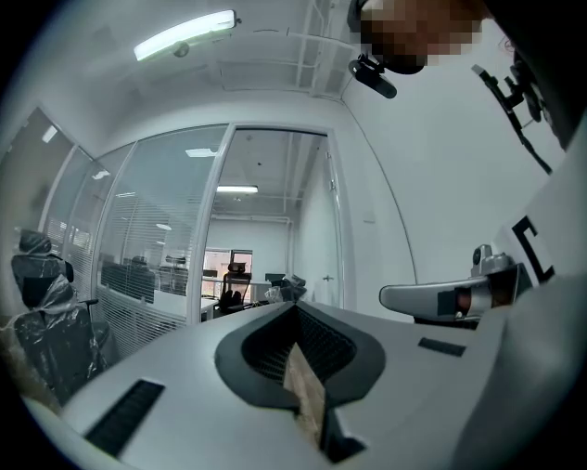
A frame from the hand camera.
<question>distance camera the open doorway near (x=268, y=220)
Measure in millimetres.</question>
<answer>Maybe 4845 millimetres.</answer>
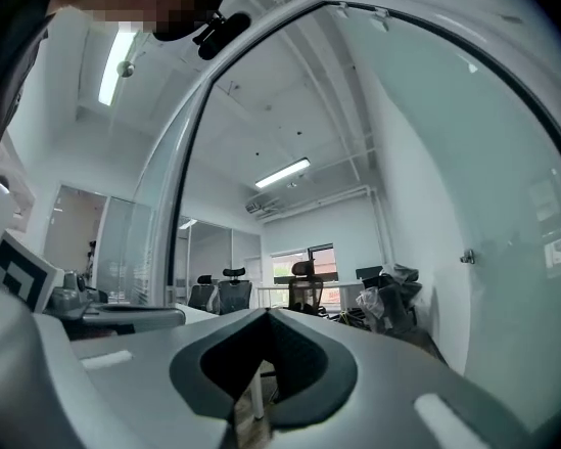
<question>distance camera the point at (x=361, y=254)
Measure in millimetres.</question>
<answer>Maybe 3523 millimetres.</answer>
